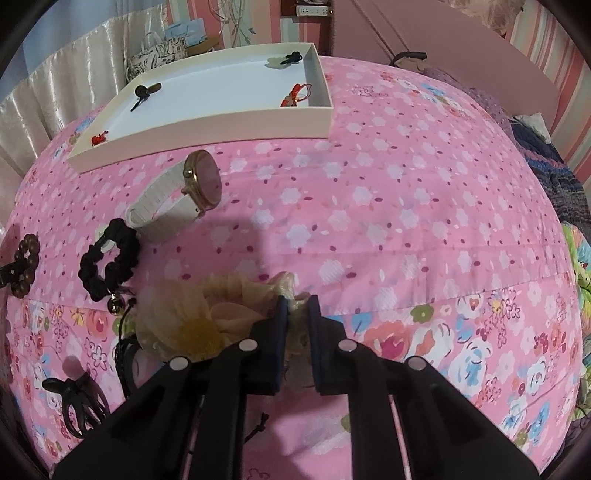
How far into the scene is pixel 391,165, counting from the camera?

approximately 174 millimetres

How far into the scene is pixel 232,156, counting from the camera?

approximately 186 millimetres

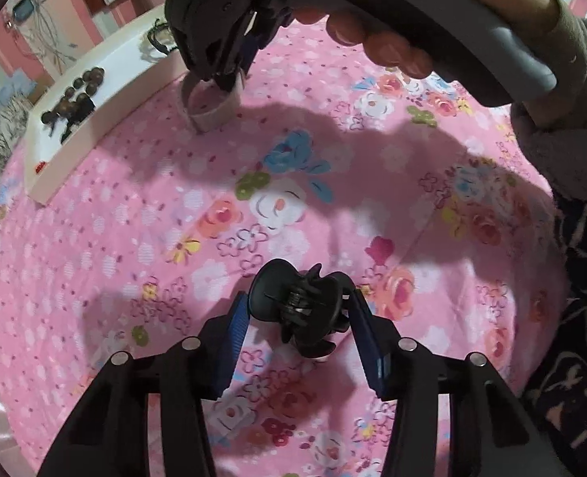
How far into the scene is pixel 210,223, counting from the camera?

approximately 160 millimetres

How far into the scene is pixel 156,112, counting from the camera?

approximately 196 millimetres

